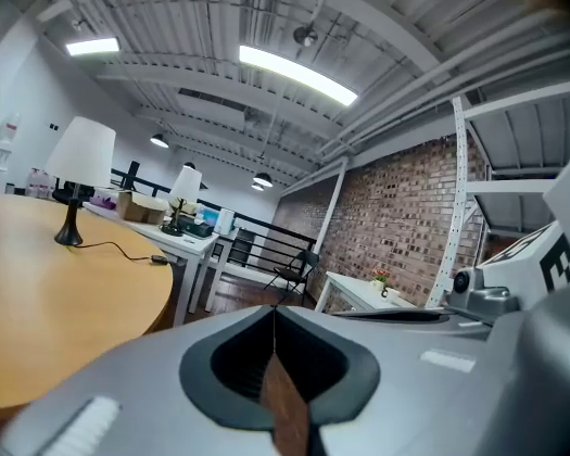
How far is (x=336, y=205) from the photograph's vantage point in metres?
2.81

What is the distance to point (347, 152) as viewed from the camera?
2.84 m

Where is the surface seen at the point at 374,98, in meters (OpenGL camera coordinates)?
(1.168, 1.644, -1.634)

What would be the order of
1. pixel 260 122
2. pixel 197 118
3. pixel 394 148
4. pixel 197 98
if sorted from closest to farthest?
pixel 394 148 < pixel 197 98 < pixel 260 122 < pixel 197 118

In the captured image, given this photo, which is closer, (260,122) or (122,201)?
(122,201)

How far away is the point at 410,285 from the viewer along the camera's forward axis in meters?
1.19

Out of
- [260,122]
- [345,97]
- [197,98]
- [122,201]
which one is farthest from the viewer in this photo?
[260,122]

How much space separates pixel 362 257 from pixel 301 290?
132.1 centimetres

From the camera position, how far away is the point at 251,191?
16.107ft

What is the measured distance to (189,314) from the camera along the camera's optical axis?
121.5 centimetres

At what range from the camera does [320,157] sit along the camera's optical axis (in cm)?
342.8

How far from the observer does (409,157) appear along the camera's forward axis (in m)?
1.52

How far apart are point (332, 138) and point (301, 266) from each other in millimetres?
2266

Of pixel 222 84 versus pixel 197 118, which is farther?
pixel 197 118

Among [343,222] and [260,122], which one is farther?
[260,122]

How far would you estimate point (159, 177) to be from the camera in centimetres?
406.6

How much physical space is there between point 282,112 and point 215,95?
3.704 feet

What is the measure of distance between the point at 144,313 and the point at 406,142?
2515 mm

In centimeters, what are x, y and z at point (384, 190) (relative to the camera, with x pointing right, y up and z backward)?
(121.4, 44.7, -181.1)

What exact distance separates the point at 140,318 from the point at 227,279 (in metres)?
2.25

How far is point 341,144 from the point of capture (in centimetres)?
270.0

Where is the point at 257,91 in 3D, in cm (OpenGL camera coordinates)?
(-39.5, 215.4, -210.3)

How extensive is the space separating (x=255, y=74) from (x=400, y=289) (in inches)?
125.55
